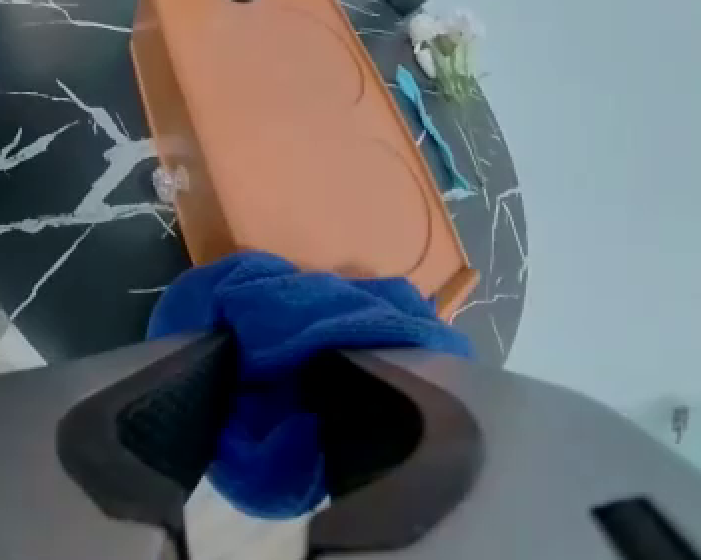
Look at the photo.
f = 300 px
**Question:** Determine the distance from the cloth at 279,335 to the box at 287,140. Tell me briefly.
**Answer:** My estimate is 0.079 m.

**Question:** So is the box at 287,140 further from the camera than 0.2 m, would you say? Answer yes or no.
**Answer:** no

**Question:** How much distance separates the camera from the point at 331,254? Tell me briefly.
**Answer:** The camera is 0.124 m from the point at 331,254.

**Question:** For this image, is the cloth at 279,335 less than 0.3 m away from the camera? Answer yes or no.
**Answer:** yes

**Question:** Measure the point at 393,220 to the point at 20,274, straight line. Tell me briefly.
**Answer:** My estimate is 0.183 m.

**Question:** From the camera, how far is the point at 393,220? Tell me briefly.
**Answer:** Around 0.151 m.

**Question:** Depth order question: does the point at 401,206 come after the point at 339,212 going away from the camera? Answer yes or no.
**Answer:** yes

